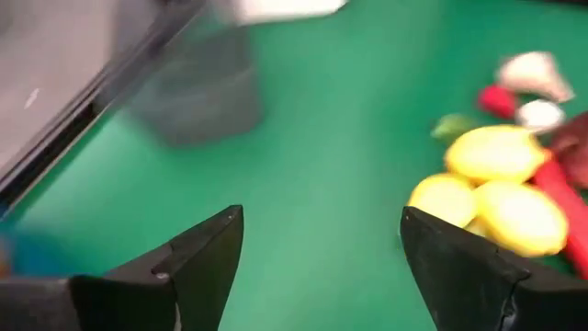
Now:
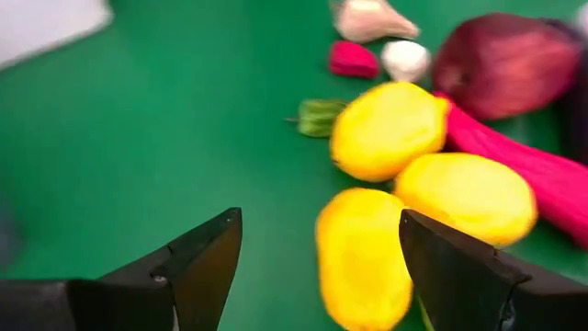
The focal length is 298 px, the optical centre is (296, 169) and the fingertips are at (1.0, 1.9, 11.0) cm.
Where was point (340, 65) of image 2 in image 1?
[483, 102]
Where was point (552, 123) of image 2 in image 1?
out of view
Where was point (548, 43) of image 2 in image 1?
out of view
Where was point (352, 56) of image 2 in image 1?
[496, 99]
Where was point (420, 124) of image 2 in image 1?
[514, 161]
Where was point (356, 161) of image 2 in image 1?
[456, 166]
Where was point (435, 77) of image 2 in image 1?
[556, 137]
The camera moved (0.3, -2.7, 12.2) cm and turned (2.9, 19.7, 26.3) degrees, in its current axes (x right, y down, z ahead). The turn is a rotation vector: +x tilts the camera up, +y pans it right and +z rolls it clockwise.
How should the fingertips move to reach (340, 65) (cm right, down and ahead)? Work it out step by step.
In image 1: (483, 102)
Lens distortion: small, but the point shifts too little to triangulate reliably
Depth ≈ 23.6 cm
Right of the camera = (x - centre x) * depth / focal length = (340 - 296) * 23.6 / 298 = 3.5 cm
Down from the camera = (y - centre y) * depth / focal length = (65 - 169) * 23.6 / 298 = -8.2 cm
From the fingertips = (right, down, depth) - fingertips = (3.5, -8.2, 23.6) - (1.0, 1.9, 11.0) = (2.5, -10.1, 12.6) cm
Would the fingertips close on that exact spot? no
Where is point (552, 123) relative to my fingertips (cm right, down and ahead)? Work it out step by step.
In image 1: out of view, so can't triangulate
Depth ≈ 20.9 cm
Right of the camera ≈ 18.2 cm
Down from the camera ≈ -3.2 cm
From the fingertips = (right, down, depth) - fingertips = (18.2, -3.2, 20.9) - (1.0, 1.9, 11.0) = (17.2, -5.1, 9.9) cm
Would the fingertips close on that exact spot? no
